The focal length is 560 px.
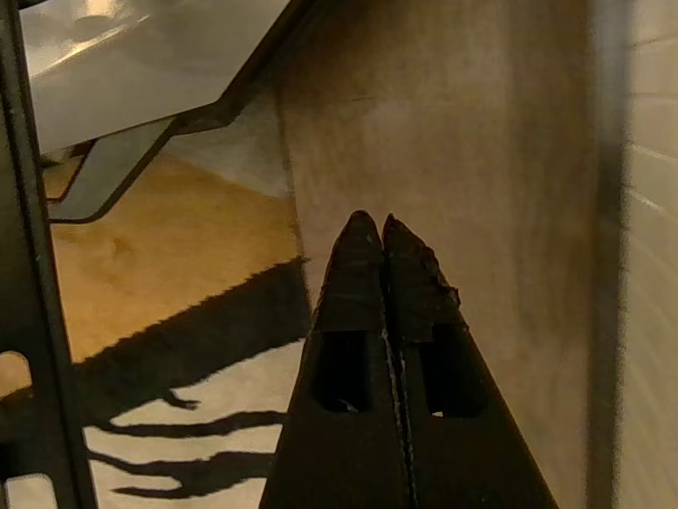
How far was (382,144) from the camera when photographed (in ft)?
1.840

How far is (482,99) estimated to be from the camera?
54.4cm

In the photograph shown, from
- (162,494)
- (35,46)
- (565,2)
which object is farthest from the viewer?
(162,494)

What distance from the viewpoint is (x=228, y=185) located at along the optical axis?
0.590 metres

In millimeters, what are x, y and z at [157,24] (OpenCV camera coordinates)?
(-106, -134, 328)

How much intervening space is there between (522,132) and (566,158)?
0.161 ft

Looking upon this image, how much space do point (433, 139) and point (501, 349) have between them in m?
0.230

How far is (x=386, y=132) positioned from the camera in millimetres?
558

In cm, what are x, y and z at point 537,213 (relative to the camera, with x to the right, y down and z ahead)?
(19.4, -4.0, 55.8)

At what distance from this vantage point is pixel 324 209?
58.4 cm

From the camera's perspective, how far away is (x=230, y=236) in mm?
604

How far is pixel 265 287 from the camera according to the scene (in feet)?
2.010

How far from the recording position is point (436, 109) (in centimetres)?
55.0

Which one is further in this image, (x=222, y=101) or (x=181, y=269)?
(x=181, y=269)

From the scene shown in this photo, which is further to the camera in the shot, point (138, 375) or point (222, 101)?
point (138, 375)

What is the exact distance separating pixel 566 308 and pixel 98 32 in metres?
0.481

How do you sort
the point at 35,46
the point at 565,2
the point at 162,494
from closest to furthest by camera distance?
the point at 35,46, the point at 565,2, the point at 162,494

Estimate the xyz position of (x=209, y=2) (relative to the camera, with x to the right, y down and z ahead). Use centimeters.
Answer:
(-7.3, -14.1, 31.6)

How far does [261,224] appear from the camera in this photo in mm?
596

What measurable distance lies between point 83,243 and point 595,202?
0.549 metres

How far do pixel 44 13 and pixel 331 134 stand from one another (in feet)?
0.936

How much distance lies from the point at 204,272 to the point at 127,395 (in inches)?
7.86

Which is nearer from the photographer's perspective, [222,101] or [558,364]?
[222,101]
